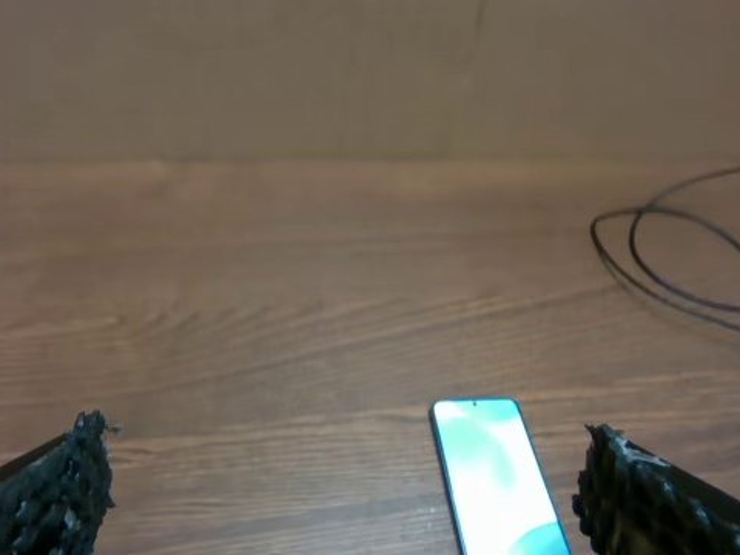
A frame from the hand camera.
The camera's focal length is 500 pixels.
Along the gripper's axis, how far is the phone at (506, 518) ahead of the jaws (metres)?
0.171 metres.
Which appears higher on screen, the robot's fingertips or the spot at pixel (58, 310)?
In the photo, the spot at pixel (58, 310) appears higher than the robot's fingertips.
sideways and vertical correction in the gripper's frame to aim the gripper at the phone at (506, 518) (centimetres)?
Shift 11.0 centimetres to the right and 23.5 centimetres down.
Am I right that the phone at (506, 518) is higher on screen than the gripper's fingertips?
No.
